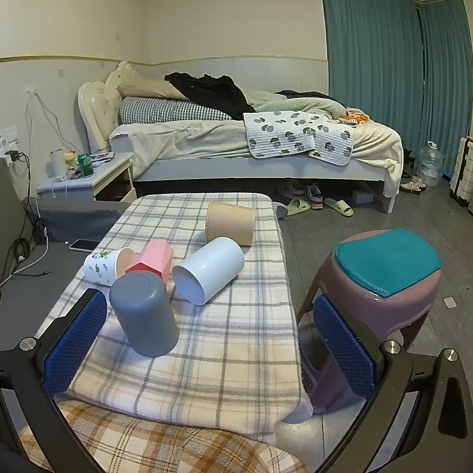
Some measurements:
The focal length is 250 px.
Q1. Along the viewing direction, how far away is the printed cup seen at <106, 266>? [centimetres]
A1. About 36.9 cm

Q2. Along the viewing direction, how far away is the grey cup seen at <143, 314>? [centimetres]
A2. About 25.0 cm

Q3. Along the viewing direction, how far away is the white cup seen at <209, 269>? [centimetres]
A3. About 34.8 cm

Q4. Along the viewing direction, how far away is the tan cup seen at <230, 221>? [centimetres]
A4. About 45.1 cm

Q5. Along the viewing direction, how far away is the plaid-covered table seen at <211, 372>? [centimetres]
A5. About 26.3 cm

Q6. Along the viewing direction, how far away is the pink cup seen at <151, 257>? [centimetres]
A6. About 37.8 cm

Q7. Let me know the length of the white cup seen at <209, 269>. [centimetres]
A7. About 11.9 cm

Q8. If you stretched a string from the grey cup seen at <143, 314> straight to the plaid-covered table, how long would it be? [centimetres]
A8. About 11.3 cm

